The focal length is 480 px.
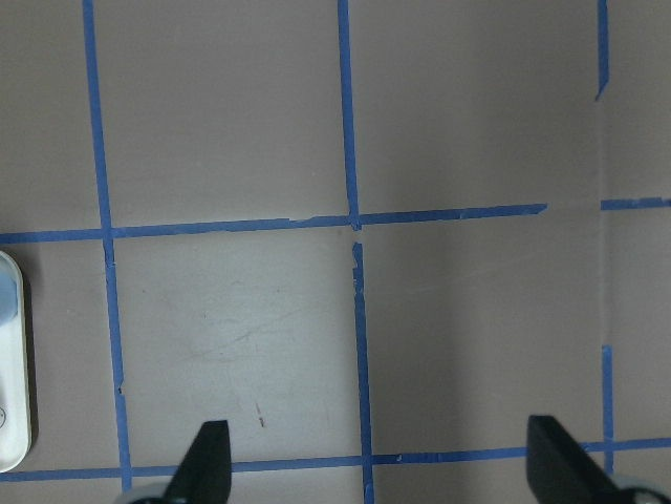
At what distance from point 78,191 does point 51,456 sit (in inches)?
10.37

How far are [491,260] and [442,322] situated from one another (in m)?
0.08

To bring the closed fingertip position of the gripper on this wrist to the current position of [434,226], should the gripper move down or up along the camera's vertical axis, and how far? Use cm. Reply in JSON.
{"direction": "up", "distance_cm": 8.2}

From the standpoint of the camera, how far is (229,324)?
47.2 cm

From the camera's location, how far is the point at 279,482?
48.2 cm

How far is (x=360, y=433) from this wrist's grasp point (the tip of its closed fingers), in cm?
34.1

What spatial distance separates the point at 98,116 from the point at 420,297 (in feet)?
1.16

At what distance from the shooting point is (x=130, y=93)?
18.00 inches

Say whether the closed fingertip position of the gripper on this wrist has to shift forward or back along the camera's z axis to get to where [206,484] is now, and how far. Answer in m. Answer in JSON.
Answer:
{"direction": "back", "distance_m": 0.040}

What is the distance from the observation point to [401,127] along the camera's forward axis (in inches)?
18.09

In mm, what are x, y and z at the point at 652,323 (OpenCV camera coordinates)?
(305, 71, 472)

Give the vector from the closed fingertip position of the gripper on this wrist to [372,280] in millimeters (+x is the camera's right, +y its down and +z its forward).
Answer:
(20, -30, 309)

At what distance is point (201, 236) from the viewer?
46.6cm

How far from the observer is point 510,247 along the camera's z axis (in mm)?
467

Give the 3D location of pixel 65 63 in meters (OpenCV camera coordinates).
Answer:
(-0.259, -0.177, 0.455)

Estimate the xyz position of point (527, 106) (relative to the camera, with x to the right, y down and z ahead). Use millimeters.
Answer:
(177, -137, 458)

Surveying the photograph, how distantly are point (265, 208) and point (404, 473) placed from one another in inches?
11.58

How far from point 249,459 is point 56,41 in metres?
0.44

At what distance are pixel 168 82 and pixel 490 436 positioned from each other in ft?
1.51

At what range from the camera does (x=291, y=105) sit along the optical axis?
1.503 ft

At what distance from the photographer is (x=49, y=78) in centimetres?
45.6

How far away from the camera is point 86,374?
0.47m
